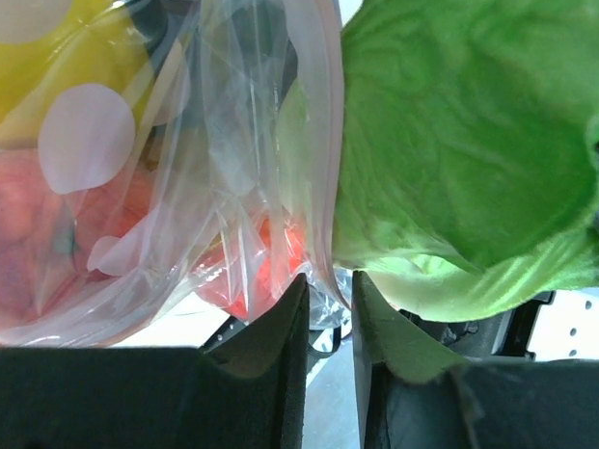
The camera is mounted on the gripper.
[request] Let me check the distance from the spot at pixel [395, 297] to the bag at [235, 140]. Give it in inches. Round it. Tell me briefly.
[reply] About 3 inches apart.
[request] How much distance separates the camera from the bag at [235, 140] in inches? Round it. Tell me briefly.
[reply] That's 6 inches.
[request] If you measured from the camera, would the spot at pixel [395, 297] or the spot at pixel [373, 14] be closer? Tell me briefly.
[reply] I'd say the spot at pixel [373, 14].
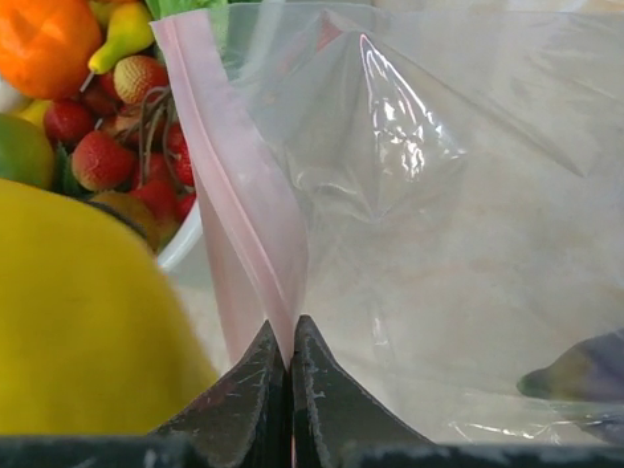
[request] Let me check the distance from the zip-top bag at [539, 191] to the spot at pixel [412, 317]. Give it in inches. Round it. Tell me briefly.
[reply] About 5 inches apart.
[request] How much distance separates the camera from the spot at pixel [98, 252] in inches? Round it. Tell me briefly.
[reply] That's 5 inches.
[request] If you measured from the camera, would the spot at pixel [9, 271] or the zip-top bag at [539, 191] be closer? Tell me briefly.
[reply] I'd say the spot at pixel [9, 271].
